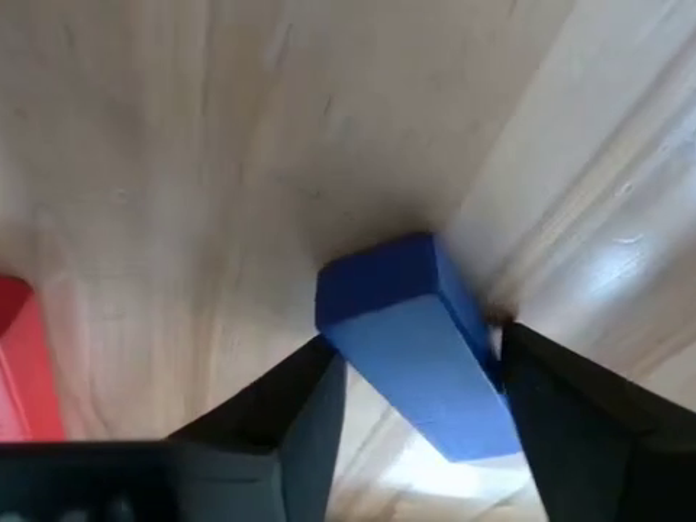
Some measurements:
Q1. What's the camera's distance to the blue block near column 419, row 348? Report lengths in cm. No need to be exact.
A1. roughly 9 centimeters

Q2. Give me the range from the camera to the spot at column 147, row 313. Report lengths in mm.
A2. roughly 110 millimeters

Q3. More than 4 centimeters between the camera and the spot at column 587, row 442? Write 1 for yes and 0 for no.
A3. 1

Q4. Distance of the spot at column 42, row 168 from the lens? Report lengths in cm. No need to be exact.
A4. roughly 8 centimeters

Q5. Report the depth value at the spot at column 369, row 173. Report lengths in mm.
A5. roughly 81 millimeters

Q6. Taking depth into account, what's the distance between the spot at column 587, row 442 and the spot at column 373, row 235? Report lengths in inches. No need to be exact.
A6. roughly 2 inches

